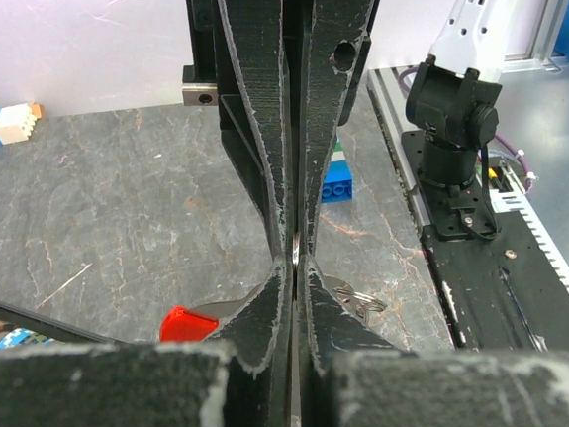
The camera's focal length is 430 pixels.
The difference in camera distance, pixel (383, 73) minus pixel (255, 41), is 59.5cm.
In this photo, of pixel (466, 17) and pixel (543, 69), the more distant one is pixel (543, 69).
In camera coordinates, pixel (518, 316) has a depth of 38.4cm.
The estimated depth of pixel (386, 251) from the camera is 45.7cm.
From the lens, pixel (313, 49) is about 13.6cm away.
In the real scene, pixel (255, 41) and pixel (543, 69) are separated by 73.5cm, point to point.
